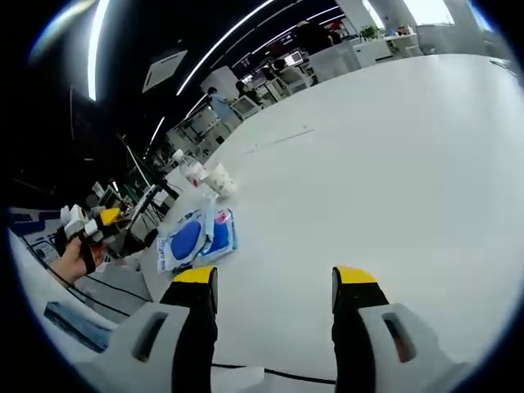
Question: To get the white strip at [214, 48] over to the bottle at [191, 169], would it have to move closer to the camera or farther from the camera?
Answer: closer

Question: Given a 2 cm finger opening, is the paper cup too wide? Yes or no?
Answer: yes

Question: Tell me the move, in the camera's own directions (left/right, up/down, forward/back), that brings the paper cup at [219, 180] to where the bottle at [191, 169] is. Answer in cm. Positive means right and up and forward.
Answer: [-8.5, +3.1, +1.9]

